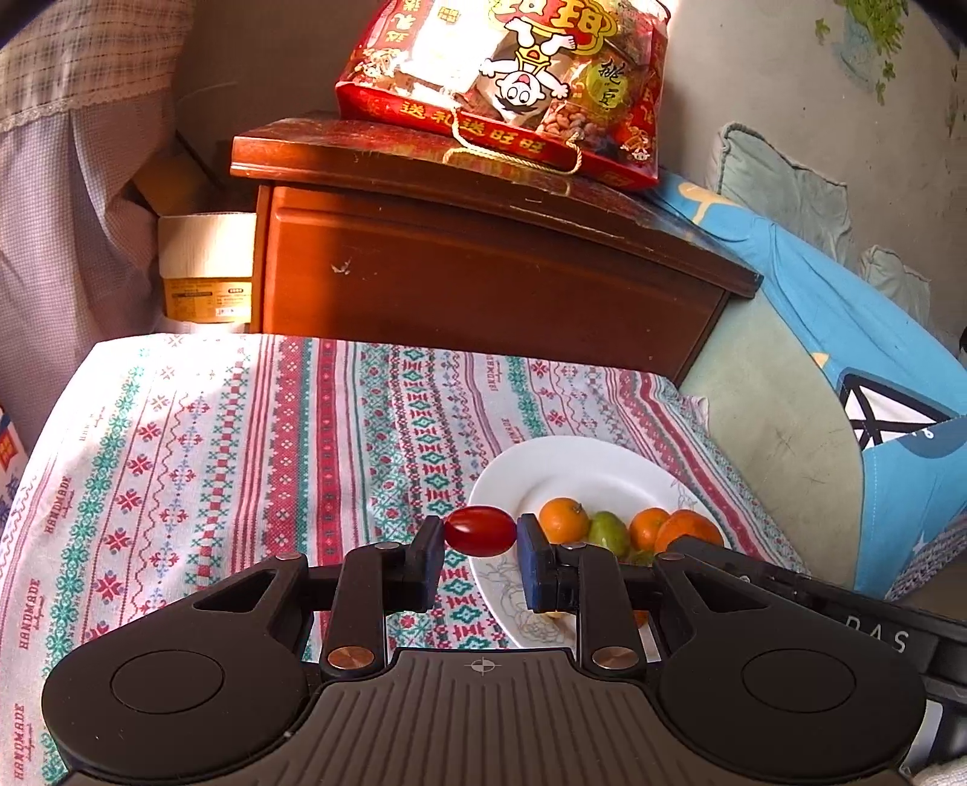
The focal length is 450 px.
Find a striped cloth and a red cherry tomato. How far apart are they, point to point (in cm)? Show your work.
Striped cloth: at (182, 459), depth ~ 22.9 cm
Red cherry tomato: at (478, 530), depth ~ 13.9 cm
Gap across the image ~ 18.2 cm
Depth gap = 22.9 - 13.9 = 9.0 cm
Total distance = sqrt(gap across the image**2 + depth gap**2) = sqrt(18.2**2 + 9.0**2) = 20.3 cm
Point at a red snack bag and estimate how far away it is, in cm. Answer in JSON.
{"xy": [532, 80], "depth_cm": 39.1}
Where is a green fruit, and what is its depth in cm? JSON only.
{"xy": [609, 533], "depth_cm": 25.5}
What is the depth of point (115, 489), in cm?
19.4
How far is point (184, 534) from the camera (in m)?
0.195
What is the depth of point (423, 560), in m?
0.107
